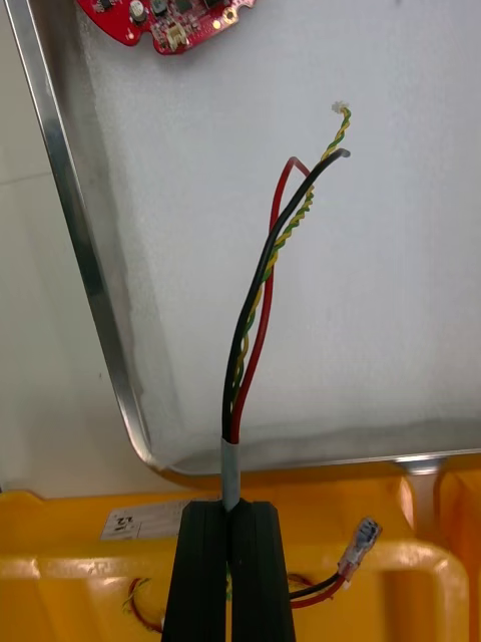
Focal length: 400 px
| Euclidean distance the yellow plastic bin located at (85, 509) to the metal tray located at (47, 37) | 26.9 centimetres |
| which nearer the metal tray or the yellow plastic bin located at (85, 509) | the metal tray |
